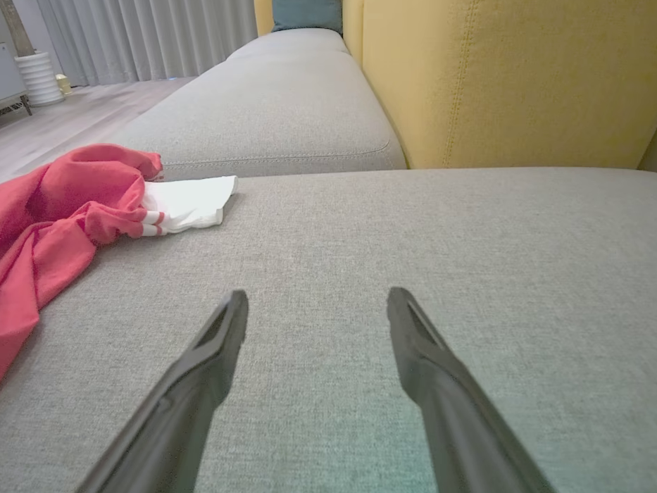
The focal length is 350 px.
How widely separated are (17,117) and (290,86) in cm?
285.2

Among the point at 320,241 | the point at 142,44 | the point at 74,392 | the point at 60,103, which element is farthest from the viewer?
the point at 142,44

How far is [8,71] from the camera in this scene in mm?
2300

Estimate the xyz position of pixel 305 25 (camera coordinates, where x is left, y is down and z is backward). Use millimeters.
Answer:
(152, -1423, -2317)

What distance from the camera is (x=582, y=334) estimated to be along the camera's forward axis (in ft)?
0.581

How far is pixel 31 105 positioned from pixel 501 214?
362.5cm

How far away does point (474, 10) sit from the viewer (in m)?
0.410

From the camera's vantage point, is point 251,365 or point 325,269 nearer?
point 251,365

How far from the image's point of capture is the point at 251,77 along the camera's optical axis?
887mm

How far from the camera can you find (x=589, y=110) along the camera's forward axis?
17.70 inches

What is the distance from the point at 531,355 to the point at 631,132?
472mm

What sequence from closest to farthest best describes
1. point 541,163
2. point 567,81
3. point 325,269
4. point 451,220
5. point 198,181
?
point 325,269 → point 451,220 → point 198,181 → point 567,81 → point 541,163

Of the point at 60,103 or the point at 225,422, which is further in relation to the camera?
the point at 60,103

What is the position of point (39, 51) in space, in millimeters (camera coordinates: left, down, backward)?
(2475, -1675, -2884)

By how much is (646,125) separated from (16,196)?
0.691m

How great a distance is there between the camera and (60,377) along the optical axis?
0.528 feet

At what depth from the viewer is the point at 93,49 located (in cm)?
319.4

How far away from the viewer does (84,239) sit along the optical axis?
22.8cm

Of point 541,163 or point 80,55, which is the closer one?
point 541,163

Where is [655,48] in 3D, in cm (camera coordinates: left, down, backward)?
(-37.7, -22.9, -41.2)

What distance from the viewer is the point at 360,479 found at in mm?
124

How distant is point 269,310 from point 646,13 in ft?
1.704

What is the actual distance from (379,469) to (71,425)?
135 millimetres
